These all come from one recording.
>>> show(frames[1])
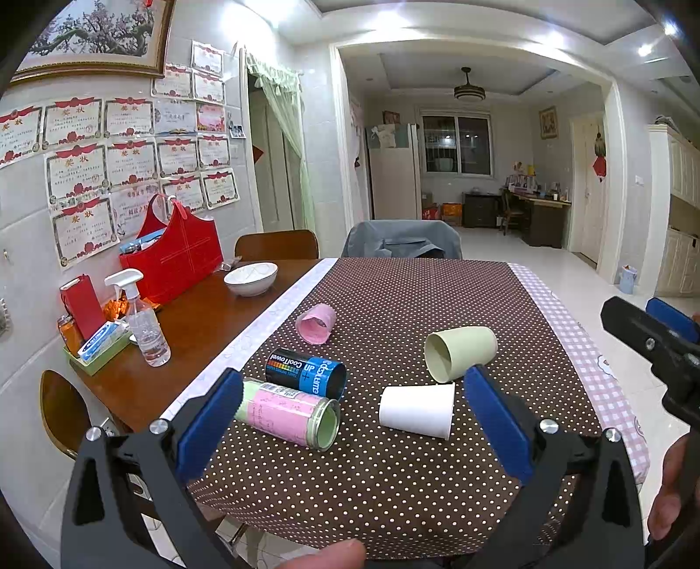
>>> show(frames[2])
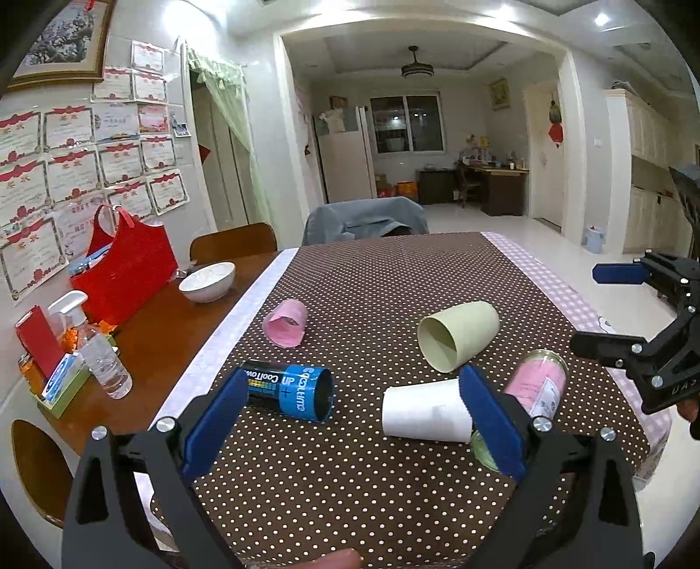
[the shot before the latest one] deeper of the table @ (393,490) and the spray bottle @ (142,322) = The spray bottle.
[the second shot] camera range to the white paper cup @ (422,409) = 9.2in.
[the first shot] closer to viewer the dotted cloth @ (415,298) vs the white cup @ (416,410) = The white cup.
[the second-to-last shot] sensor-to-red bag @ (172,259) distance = 30.2in.
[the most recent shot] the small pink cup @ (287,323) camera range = 16.9in.
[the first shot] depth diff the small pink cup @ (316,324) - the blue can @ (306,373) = 5.8in.
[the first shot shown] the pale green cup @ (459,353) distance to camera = 13.2in.
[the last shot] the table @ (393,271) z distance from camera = 24.6in.
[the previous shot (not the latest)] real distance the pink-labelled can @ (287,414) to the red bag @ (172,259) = 30.0in.
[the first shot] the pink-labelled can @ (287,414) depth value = 10.9in.
